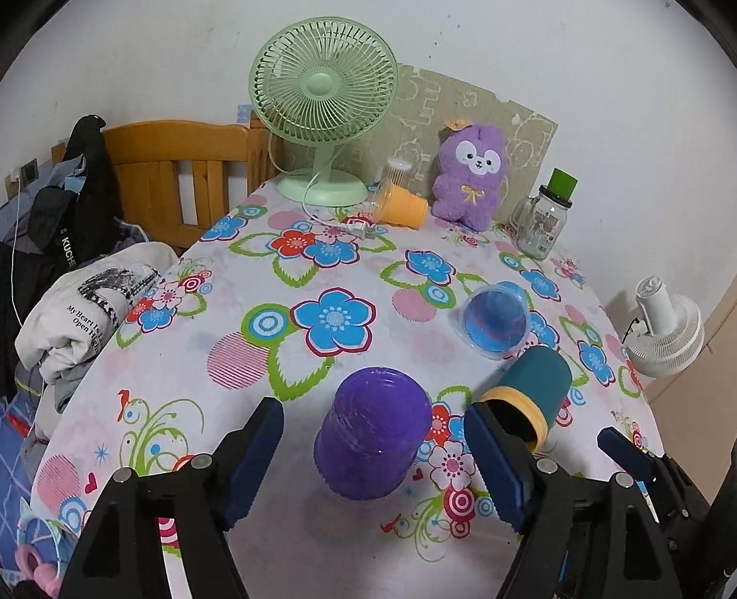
the spot at (418, 166) farther than the spot at (294, 275) by	25.2 cm
spatial distance the spot at (165, 231) to the spot at (294, 275)	64.9 cm
distance camera to the spot at (499, 224)	61.9 cm
